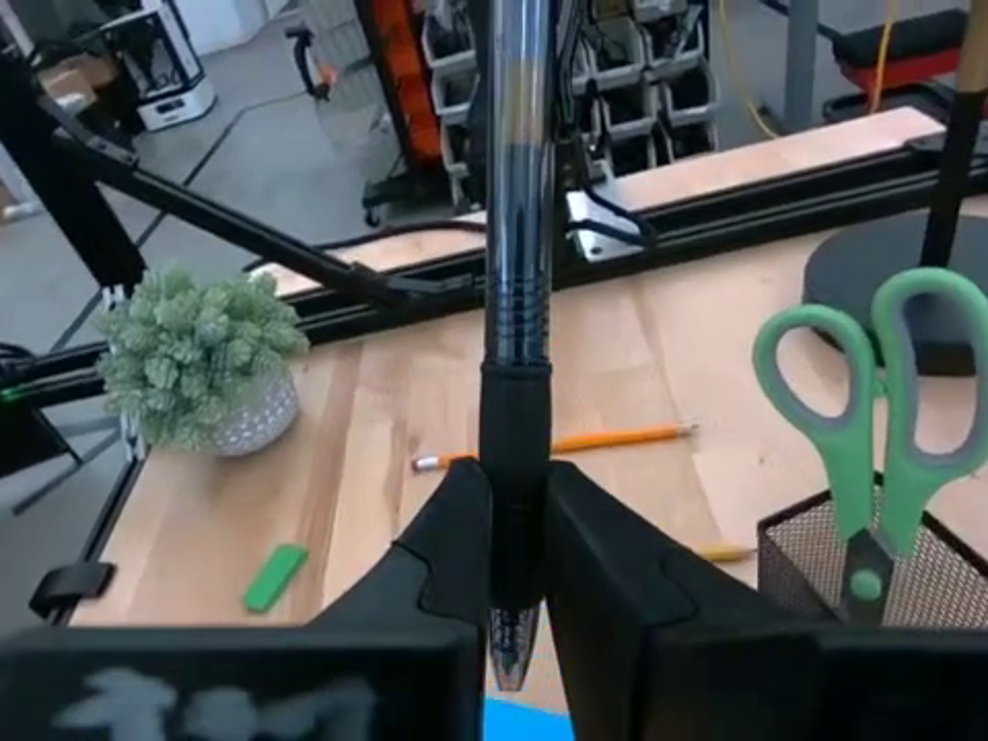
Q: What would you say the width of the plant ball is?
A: 143 mm
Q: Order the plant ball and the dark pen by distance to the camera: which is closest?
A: The dark pen
